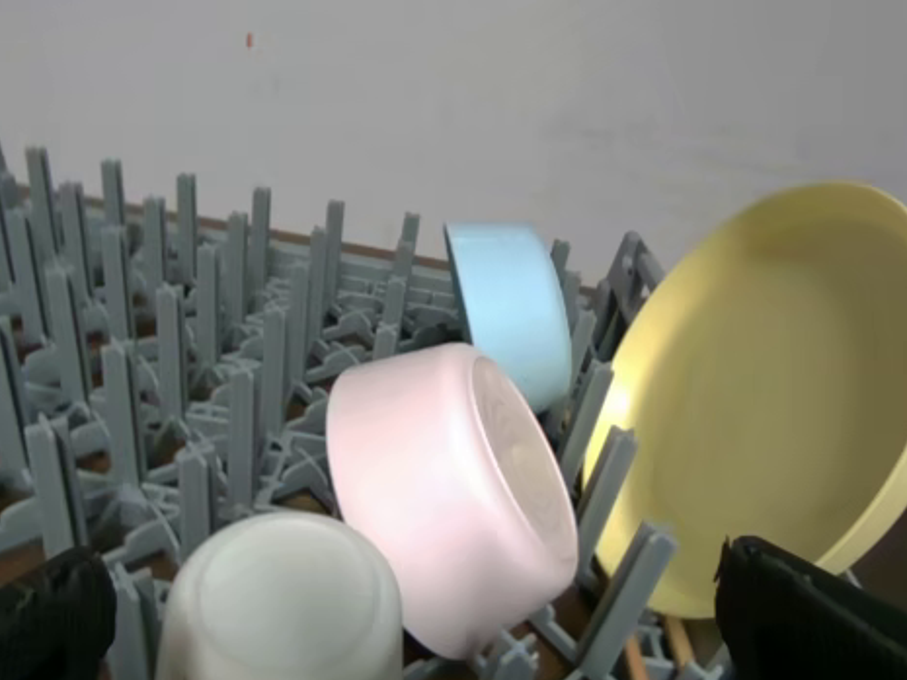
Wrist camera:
fingertip-to-cup at (x=283, y=614) distance: 66 millimetres
